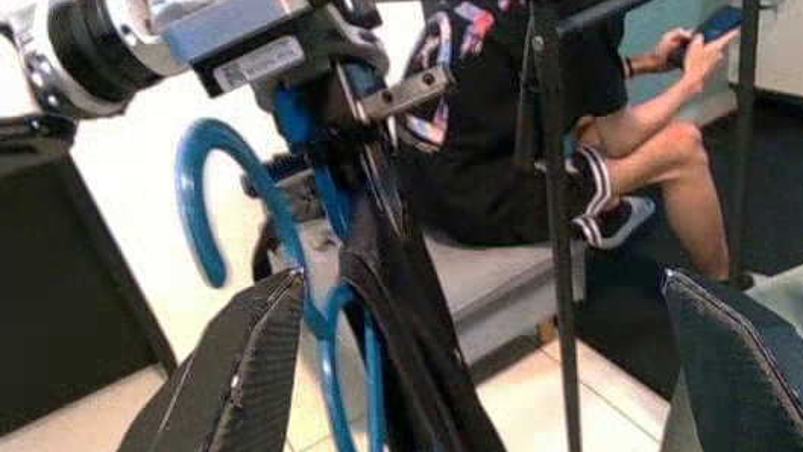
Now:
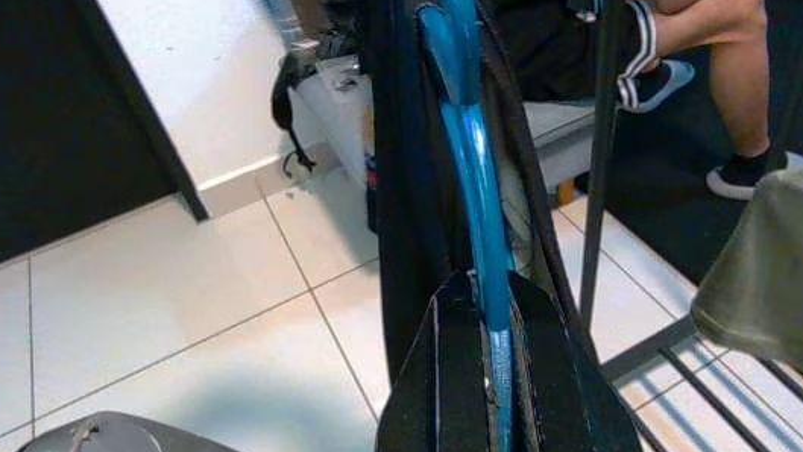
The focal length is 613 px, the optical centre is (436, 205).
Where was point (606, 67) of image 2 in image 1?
[556, 219]
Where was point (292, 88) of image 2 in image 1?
[271, 252]
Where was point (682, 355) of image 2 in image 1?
out of view
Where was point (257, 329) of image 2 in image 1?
out of view
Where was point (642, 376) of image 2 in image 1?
out of view
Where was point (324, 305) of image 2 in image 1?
out of view
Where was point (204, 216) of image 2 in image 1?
hidden
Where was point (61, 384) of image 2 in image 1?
out of view
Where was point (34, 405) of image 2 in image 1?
out of view
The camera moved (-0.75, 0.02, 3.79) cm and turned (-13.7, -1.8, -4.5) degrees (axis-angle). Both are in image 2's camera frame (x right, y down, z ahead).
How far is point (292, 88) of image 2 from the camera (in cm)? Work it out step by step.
In image 1: (271, 252)
Lens distortion: small
With the camera's turn undone = (271, 252) rotated by (13.7, 1.8, 4.5) degrees = (292, 92)
Parallax in y = 92 - 88 = 4 px, too small to triangulate
Estimated depth ≈ 119.4 cm
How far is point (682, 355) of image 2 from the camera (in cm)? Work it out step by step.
In image 1: out of view, so can't triangulate
Estimated depth ≈ 105.1 cm
